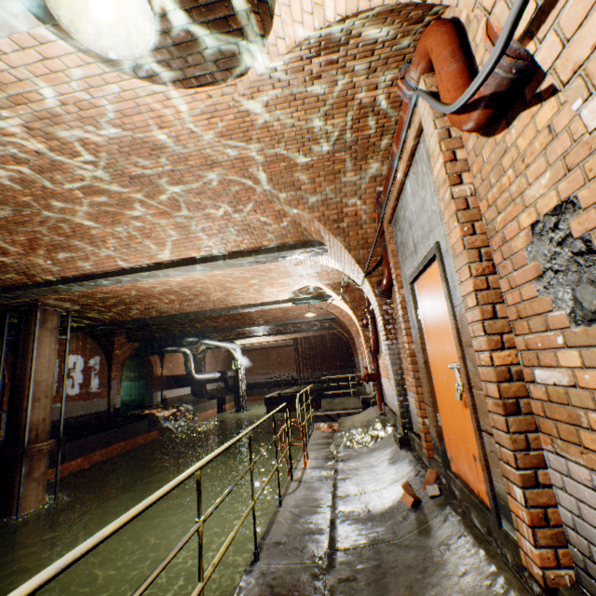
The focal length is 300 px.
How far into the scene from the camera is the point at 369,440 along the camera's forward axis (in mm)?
6402

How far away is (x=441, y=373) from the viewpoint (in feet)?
10.2

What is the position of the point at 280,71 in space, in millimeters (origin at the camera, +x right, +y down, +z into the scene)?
(-156, -2049, 2693)

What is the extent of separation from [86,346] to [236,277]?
11.9m

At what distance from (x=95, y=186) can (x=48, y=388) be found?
8.05 metres

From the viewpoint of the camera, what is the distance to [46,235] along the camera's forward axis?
5410 millimetres

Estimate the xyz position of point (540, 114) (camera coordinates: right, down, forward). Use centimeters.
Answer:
(114, -86, 140)

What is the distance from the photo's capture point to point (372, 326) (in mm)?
8227

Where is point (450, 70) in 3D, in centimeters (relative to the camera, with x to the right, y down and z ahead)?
(96, -144, 188)

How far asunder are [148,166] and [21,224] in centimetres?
294

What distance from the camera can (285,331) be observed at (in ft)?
68.4

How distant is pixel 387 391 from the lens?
775 centimetres

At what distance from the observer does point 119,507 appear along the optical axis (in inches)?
540

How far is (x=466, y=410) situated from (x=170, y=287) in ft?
28.8

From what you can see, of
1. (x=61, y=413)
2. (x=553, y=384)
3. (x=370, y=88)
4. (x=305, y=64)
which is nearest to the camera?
(x=553, y=384)

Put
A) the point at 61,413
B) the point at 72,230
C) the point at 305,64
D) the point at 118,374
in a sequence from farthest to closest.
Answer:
the point at 118,374, the point at 61,413, the point at 72,230, the point at 305,64

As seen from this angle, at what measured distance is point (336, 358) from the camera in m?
24.9

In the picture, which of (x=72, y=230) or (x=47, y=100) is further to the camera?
(x=72, y=230)

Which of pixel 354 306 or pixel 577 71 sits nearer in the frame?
pixel 577 71

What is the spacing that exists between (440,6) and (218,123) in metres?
2.33

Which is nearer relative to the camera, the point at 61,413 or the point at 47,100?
the point at 47,100

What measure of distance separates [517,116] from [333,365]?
24.3 metres

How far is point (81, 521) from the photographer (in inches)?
464
